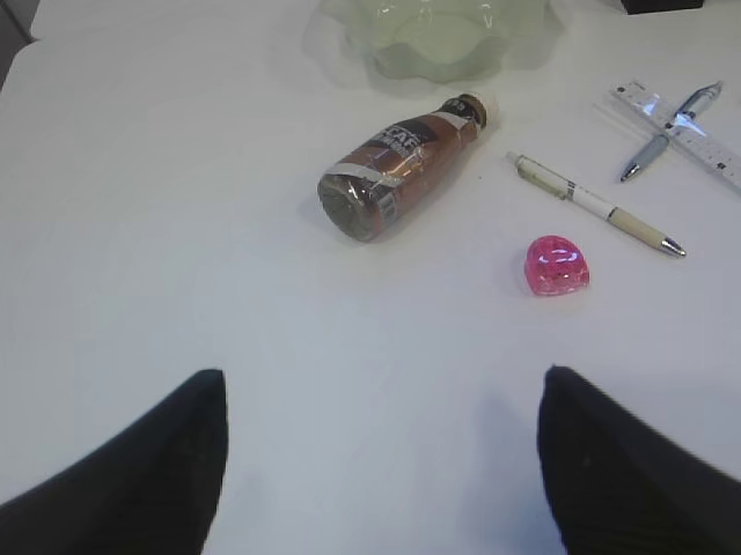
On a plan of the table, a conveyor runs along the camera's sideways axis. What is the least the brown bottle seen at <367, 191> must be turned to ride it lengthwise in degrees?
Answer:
39
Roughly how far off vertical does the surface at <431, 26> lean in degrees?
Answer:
89
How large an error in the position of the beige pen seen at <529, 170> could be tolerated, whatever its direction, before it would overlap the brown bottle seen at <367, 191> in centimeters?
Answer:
2.6
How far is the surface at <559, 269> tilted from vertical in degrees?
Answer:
80
